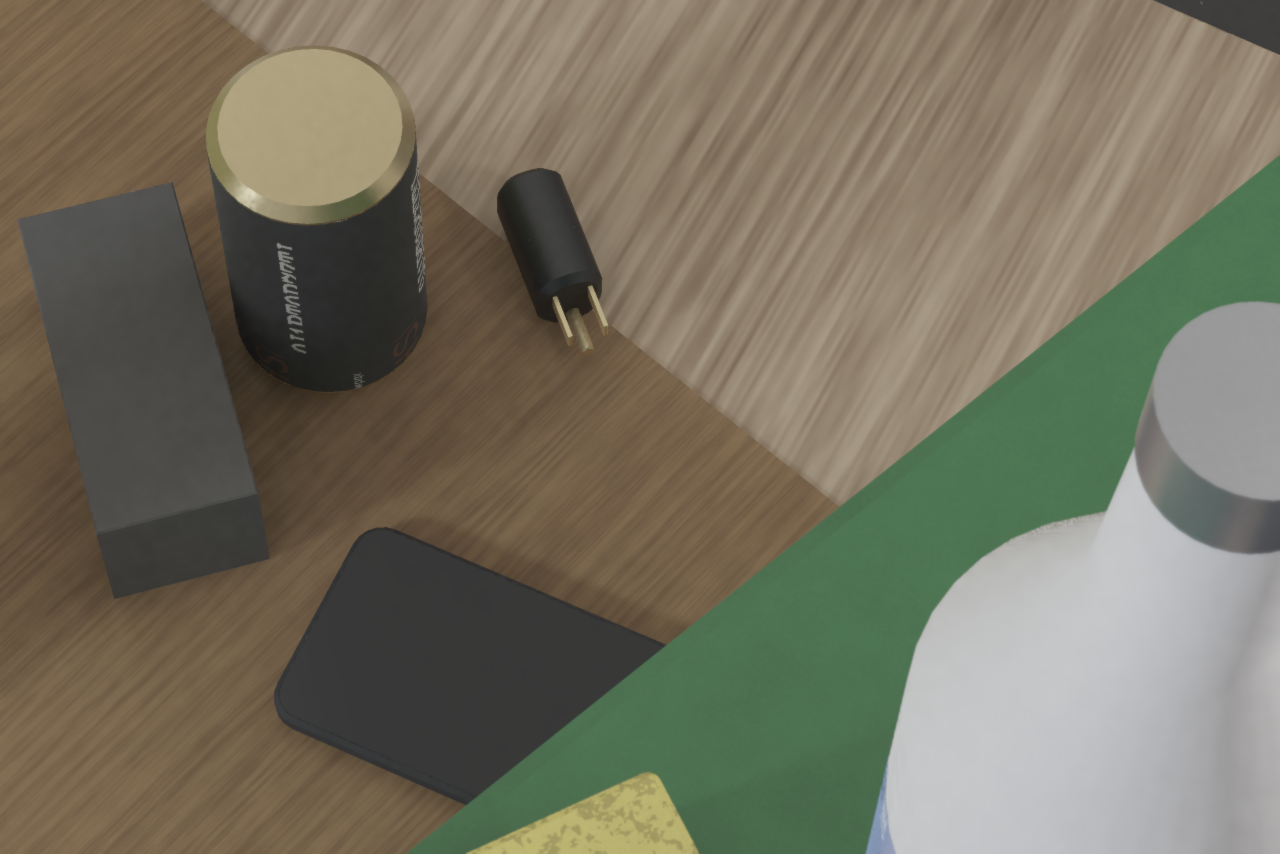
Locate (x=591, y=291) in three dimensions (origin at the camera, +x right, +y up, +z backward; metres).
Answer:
(-0.016, 0.046, -1.172)

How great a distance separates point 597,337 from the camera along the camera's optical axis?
1.191 metres

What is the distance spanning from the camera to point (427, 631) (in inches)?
44.51

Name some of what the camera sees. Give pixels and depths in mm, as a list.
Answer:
- can (320, 216): 1072 mm
- block (144, 390): 1120 mm

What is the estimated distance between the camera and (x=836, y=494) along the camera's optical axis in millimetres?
1167

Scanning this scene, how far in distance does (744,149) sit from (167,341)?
227 millimetres

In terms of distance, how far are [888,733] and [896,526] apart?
51 millimetres

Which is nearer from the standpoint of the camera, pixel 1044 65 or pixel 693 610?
pixel 693 610

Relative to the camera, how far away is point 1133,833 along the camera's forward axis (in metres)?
0.532

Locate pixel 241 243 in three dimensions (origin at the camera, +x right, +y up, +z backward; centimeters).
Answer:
(-12.7, 5.9, -110.2)

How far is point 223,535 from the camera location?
1124mm

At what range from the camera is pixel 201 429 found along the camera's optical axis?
111.4 centimetres

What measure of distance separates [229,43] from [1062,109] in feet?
0.985

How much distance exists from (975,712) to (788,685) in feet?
0.738

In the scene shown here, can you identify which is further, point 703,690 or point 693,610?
point 693,610

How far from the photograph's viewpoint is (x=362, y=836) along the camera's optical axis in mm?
1107

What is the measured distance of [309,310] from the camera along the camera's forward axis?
1123 millimetres

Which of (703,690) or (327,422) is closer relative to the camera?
(703,690)
